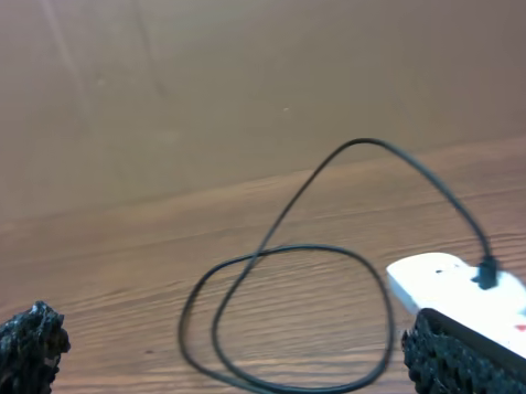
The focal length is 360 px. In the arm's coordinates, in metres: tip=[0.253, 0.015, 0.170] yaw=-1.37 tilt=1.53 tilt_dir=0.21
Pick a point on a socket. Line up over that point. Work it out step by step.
Socket: at (453, 288)
Spot straight below the gripper: below the image
Error right in the image ≈ 0.127 m
Error up in the image ≈ 0.129 m
Image right, in the arm's axes = (cos(yaw), sin(yaw)) = (cos(-1.37), sin(-1.37)) = (0.199, -0.980)
Image up, in the arm's axes = (-sin(yaw), cos(yaw)) = (0.980, 0.199)
Move = error right · image right + error up · image up = 0.127 · (0.199, -0.980) + 0.129 · (0.980, 0.199) = (0.152, -0.099) m
Target = tip + move = (0.253, 0.015) + (0.152, -0.099) = (0.405, -0.084) m
Length of the move = √(0.152² + (-0.099)²) = 0.181 m
Lined up already (within 0.02 m)? 0.181 ≥ 0.02, so no
